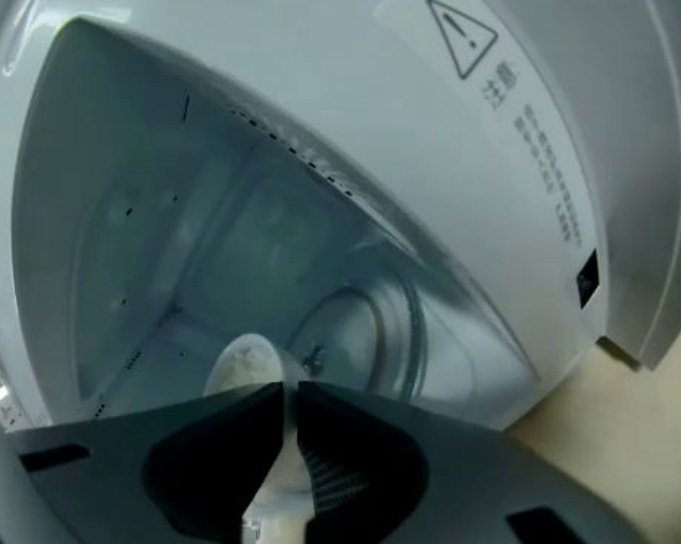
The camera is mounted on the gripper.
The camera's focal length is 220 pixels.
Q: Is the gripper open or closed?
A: The gripper is closed on something.
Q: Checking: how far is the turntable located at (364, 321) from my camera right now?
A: 8.0 inches.
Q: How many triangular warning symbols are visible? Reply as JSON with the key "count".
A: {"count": 1}
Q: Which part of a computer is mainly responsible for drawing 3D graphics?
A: The graphics processor (GPU)
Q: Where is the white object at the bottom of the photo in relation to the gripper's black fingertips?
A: Between them
